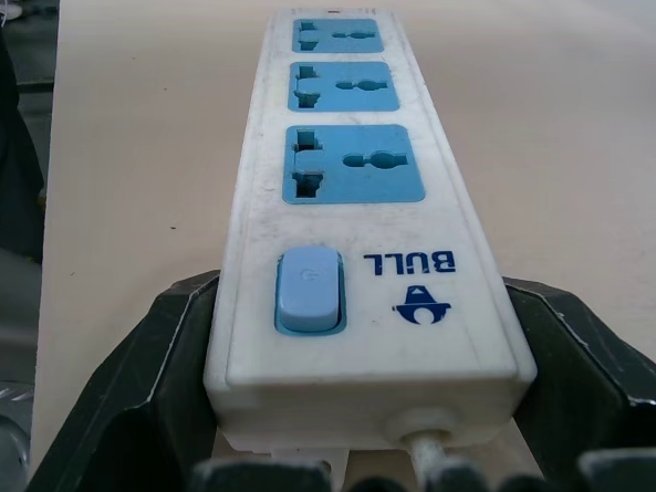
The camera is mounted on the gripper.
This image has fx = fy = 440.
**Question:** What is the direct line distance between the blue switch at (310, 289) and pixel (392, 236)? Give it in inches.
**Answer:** 0.8

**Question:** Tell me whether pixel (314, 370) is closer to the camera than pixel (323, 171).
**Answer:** Yep.

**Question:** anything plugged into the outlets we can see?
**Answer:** No, the visible outlets are all empty.

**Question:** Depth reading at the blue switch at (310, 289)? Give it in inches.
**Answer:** 2.8

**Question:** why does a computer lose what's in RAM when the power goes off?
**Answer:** Ordinary RAM is volatile, so it needs constant power to hold its data.

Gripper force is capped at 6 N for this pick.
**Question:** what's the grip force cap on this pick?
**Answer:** 6 N

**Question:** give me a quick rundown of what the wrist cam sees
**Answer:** A white power strip with blue outlets and a blue switch sits between two dark gripper jaws. Its BULL logo appears upside down, and a white cord comes out of the near end. Behind it is a plain pale surface, with some dark and grey items off to the left.

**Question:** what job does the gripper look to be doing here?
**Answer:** Gripping or handling a power strip

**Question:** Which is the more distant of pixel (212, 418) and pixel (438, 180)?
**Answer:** pixel (438, 180)

